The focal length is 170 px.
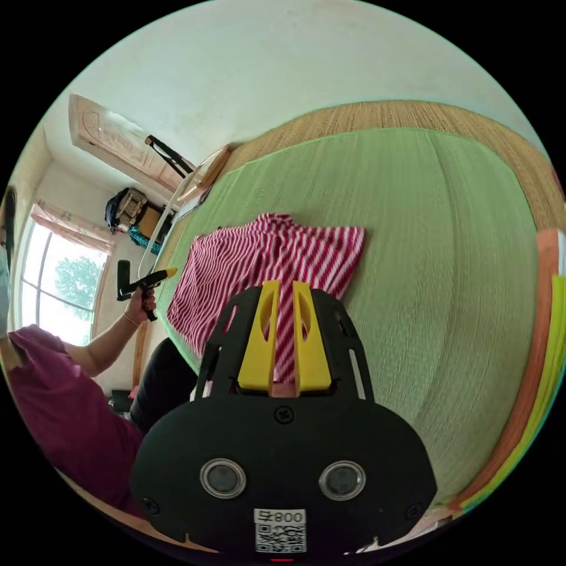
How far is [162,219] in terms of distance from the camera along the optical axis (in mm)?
1069

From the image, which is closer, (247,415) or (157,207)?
(247,415)

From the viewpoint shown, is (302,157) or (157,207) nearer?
(302,157)

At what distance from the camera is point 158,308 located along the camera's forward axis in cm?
72.6

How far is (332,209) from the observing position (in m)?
0.334

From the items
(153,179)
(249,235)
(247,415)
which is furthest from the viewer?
(153,179)

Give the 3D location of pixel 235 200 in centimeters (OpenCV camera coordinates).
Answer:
(-20.4, -35.2, 59.0)

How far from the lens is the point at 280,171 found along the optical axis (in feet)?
1.600

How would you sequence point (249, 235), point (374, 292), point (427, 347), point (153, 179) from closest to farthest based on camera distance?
point (427, 347) → point (374, 292) → point (249, 235) → point (153, 179)

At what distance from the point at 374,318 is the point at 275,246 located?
0.840ft

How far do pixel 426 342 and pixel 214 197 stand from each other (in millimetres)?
989

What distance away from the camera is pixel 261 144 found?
2.246 feet

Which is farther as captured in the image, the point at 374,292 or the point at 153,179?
the point at 153,179

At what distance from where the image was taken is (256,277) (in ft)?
1.270

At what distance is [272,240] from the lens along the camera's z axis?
1.250ft

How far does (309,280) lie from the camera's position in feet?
1.005

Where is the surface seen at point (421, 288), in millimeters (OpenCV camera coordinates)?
(208, -1, 208)

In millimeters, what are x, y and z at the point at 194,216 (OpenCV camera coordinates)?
(-543, -426, 836)

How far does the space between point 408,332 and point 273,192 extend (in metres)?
0.505

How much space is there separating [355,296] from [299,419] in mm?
251

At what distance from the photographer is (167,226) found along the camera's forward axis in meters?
2.122

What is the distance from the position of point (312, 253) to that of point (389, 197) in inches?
7.83

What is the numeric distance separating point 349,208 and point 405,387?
13.46 inches
